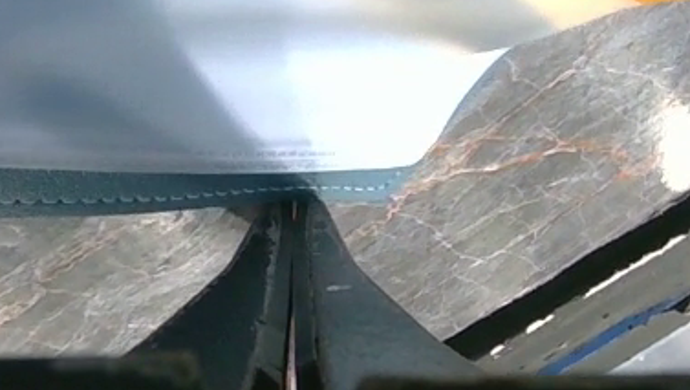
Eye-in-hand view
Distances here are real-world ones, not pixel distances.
the point at (193, 185) distance from the point at (506, 26):
5.5 centimeters.
nearest to cam (the point at (193, 185)|the point at (610, 231)):
The point at (193, 185).
which nearer the point at (156, 319) or the point at (506, 26):
The point at (506, 26).
more distant: the point at (271, 92) or the point at (586, 354):
The point at (586, 354).
